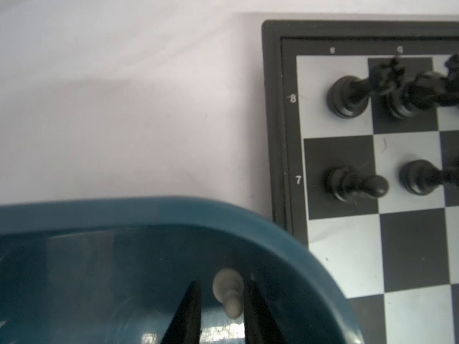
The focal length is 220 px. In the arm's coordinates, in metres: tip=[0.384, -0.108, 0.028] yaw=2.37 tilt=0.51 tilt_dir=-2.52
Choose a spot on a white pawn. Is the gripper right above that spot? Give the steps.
White pawn: pixel (227, 280)
Spot straight below the gripper: (218, 282)
Error right in the picture ≈ 0.004 m
Error up in the picture ≈ 0.001 m
Picture right, in the arm's axes = (cos(yaw), sin(yaw)) = (cos(2.37), sin(2.37)) = (-0.717, 0.697)
Picture up, in the arm's axes = (-sin(yaw), cos(yaw)) = (-0.697, -0.717)
Move = error right * picture right + error up * picture up = 0.004 * (-0.717, 0.697) + 0.001 * (-0.697, -0.717) = (-0.004, 0.002) m
Target = tip + move = (0.384, -0.108) + (-0.004, 0.002) = (0.380, -0.106) m
Length of the move = sqrt((-0.004)^2 + 0.002^2) = 0.004 m
Lined up (within 0.02 m)? 0.004 < 0.02, so yes
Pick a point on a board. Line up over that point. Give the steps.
Board: pixel (427, 261)
Spot straight below the gripper: (218, 282)
Error right in the picture ≈ 0.102 m
Error up in the picture ≈ 0.010 m
Picture right, in the arm's axes = (cos(yaw), sin(yaw)) = (cos(2.37), sin(2.37)) = (-0.717, 0.697)
Picture up, in the arm's axes = (-sin(yaw), cos(yaw)) = (-0.697, -0.717)
Move = error right * picture right + error up * picture up = 0.102 * (-0.717, 0.697) + 0.010 * (-0.697, -0.717) = (-0.080, 0.064) m
Target = tip + move = (0.384, -0.108) + (-0.080, 0.064) = (0.304, -0.044) m
Length of the move = sqrt((-0.080)^2 + 0.064^2) = 0.102 m
Lined up before moving (within 0.02 m)? 0.102 >= 0.02, so no
